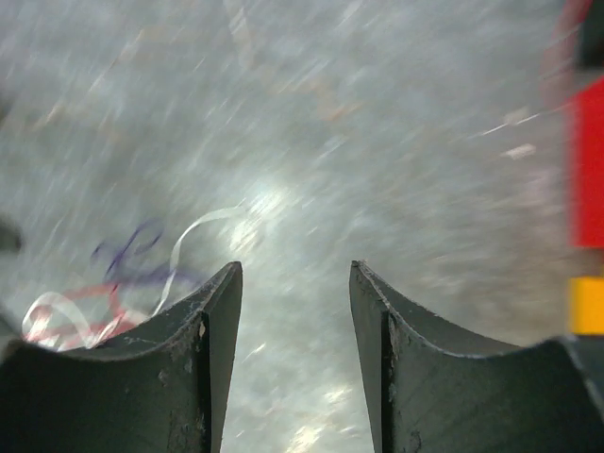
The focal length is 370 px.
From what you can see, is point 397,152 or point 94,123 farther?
point 94,123

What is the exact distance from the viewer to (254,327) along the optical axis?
0.911 feet

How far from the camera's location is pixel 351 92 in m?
0.273

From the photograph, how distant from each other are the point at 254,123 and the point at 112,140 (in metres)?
0.122

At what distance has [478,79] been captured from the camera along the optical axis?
258 millimetres

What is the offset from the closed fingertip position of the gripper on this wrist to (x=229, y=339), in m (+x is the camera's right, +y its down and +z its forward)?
(-0.021, 0.019, -0.029)

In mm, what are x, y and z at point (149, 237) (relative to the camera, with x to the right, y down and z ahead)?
(-121, 8, 295)

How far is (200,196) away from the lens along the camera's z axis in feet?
0.949

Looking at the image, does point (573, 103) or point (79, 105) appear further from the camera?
point (79, 105)

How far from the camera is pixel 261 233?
0.280 metres

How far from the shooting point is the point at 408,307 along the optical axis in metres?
0.097

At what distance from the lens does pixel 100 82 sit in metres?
0.309

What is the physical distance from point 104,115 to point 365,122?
216 millimetres

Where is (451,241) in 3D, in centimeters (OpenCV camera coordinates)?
(10.5, 1.0, 25.7)

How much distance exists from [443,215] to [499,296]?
0.067 m

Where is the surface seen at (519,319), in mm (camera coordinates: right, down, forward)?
(148, 62, 247)

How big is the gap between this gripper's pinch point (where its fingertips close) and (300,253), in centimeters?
12.5

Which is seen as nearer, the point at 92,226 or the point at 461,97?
the point at 461,97

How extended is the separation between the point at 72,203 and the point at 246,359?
196mm

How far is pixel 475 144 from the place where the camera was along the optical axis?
0.842 feet

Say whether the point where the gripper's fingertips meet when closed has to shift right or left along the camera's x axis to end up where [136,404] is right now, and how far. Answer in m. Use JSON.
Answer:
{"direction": "left", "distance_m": 0.022}

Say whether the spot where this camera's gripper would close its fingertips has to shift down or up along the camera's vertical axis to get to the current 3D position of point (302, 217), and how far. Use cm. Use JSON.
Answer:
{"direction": "up", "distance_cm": 2.5}

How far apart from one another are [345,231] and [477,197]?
0.094 m

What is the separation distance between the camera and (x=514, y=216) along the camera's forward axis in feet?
0.821

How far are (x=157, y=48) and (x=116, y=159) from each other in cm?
9.8
